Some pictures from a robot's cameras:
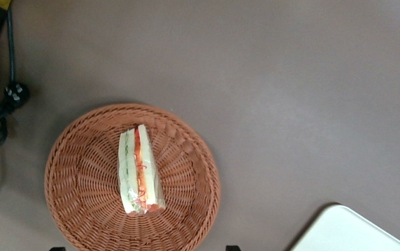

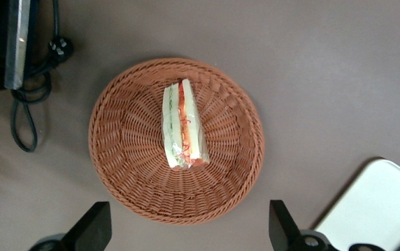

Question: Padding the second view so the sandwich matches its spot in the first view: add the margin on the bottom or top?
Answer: top

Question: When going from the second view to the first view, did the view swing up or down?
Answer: up

